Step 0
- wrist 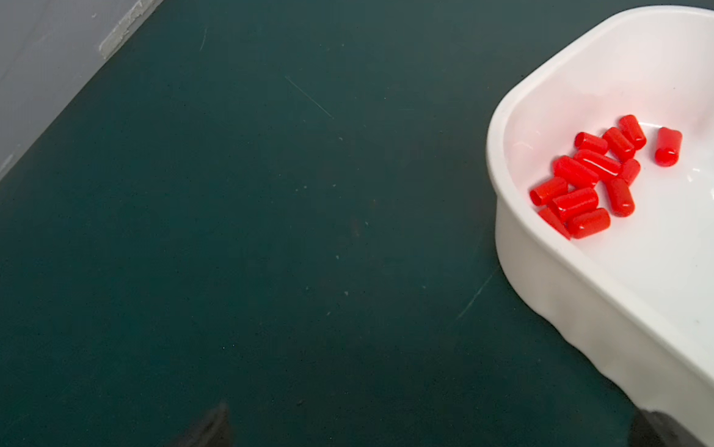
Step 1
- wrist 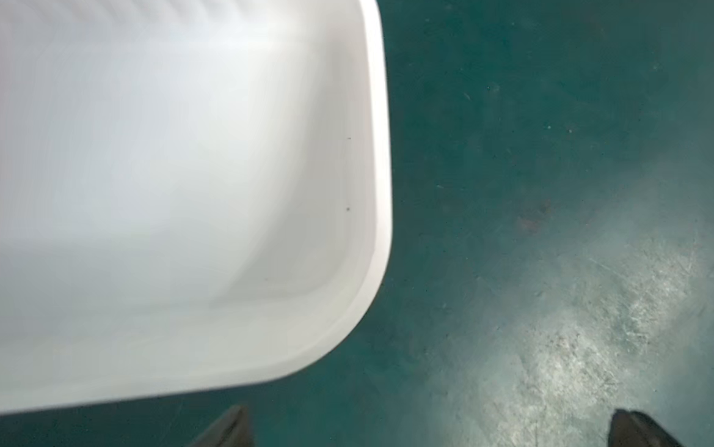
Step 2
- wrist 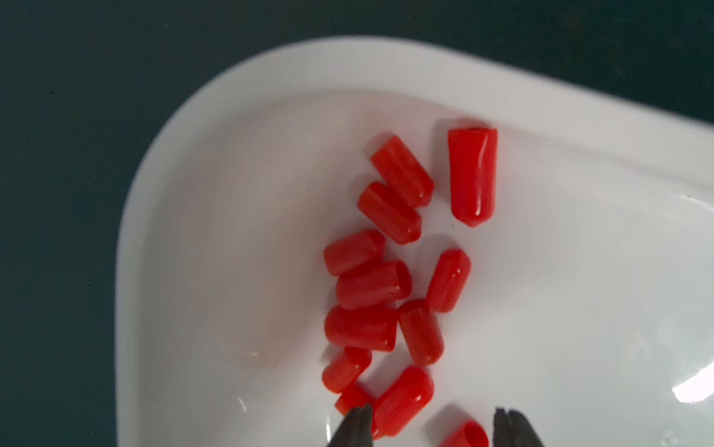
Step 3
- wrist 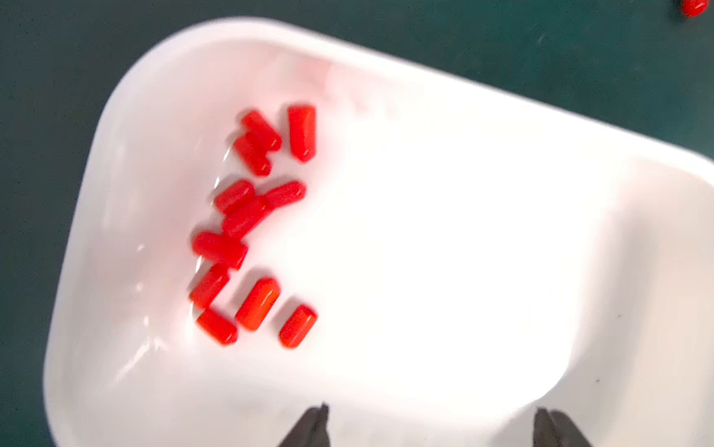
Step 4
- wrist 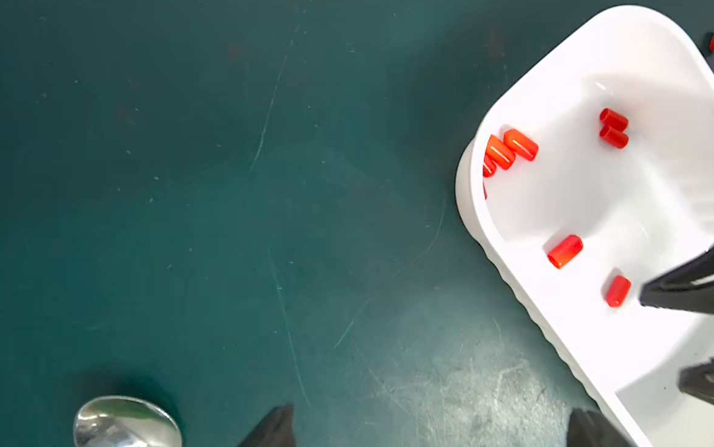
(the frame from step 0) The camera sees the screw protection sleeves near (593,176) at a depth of 7.5 inches.
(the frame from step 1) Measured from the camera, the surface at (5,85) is 8.8 inches away.
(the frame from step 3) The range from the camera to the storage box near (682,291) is 6.6 inches.
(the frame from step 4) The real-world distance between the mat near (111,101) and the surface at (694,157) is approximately 13.5 inches.
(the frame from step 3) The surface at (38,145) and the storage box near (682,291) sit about 11.9 inches from each other.
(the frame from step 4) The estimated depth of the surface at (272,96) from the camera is 9.6 inches.
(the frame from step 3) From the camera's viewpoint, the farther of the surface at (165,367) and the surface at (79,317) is the surface at (165,367).
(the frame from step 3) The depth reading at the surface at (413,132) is 7.7 inches.
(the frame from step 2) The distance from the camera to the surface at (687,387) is 3.8 inches.
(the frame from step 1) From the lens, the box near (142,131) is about 8.6 inches away.
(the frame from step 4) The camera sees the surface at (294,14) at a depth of 9.7 inches.
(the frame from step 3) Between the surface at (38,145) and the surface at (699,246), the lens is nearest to the surface at (699,246).
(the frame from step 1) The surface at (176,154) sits 8.5 inches from the camera.
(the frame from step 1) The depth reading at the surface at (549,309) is 7.8 inches.
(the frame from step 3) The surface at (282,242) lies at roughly 8.2 inches from the camera.
